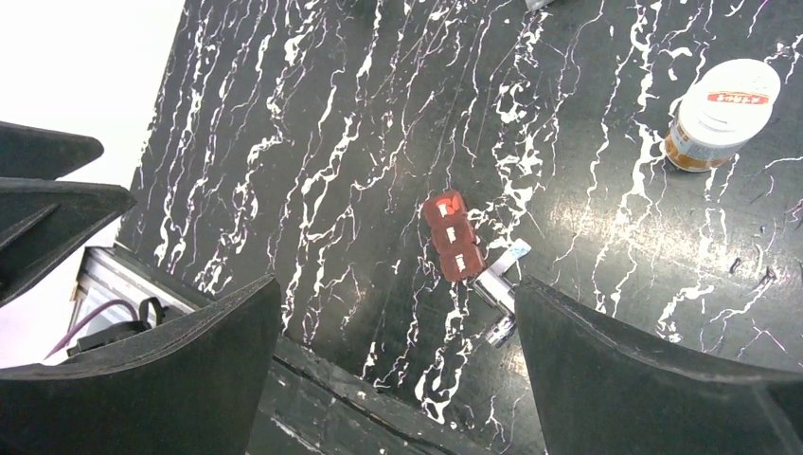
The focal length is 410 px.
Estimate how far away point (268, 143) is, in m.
0.55
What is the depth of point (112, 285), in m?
0.67
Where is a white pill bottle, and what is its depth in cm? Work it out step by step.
Location: (723, 114)
Endpoints: (693, 85), (747, 141)
Span in the image = √((747 - 693)² + (141 - 85)²) = 78 px
True span ≈ 4.8 cm
Distance from the camera = focal length × true span / span in the image = 410 × 4.8 / 78 = 25.2 cm
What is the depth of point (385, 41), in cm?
48.7
